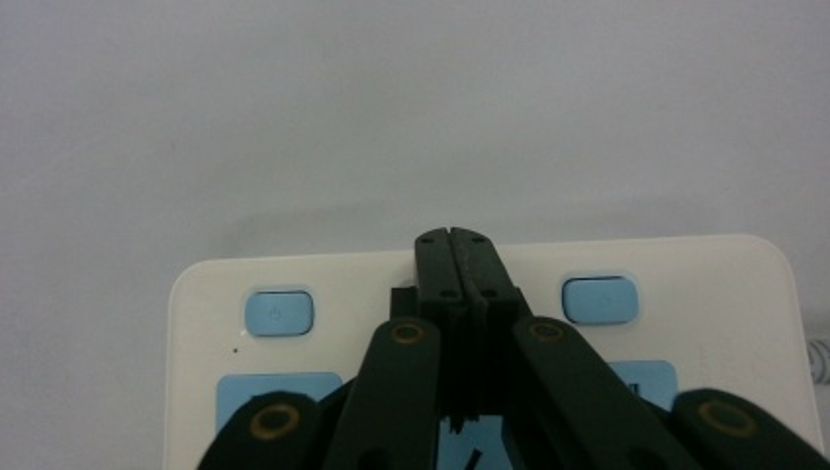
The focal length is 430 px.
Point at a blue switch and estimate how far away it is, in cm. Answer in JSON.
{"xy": [599, 302], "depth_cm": 10.8}
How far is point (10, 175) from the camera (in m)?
0.16
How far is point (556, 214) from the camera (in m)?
0.15
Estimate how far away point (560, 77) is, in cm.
15.5
